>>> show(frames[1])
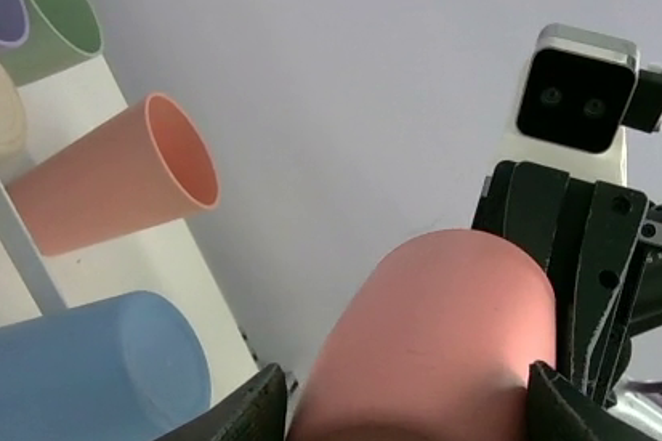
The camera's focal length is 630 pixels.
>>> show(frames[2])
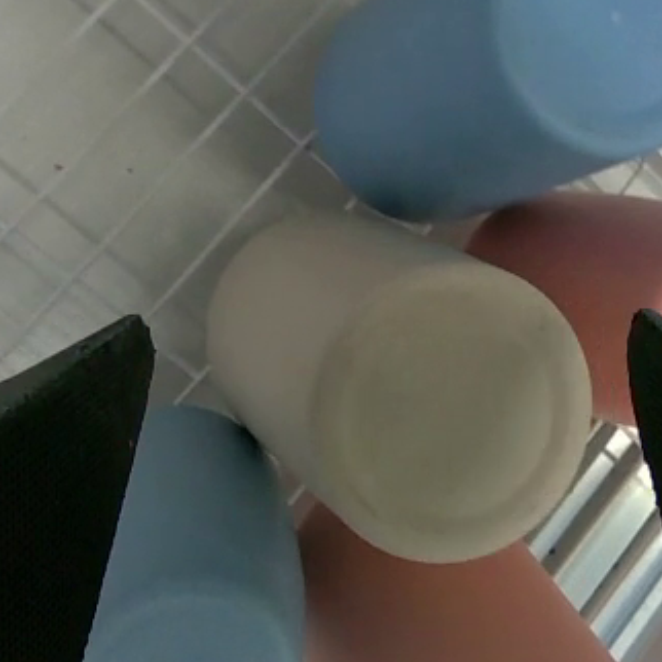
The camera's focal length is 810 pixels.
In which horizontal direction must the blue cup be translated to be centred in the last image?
left
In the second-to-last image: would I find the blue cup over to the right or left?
left
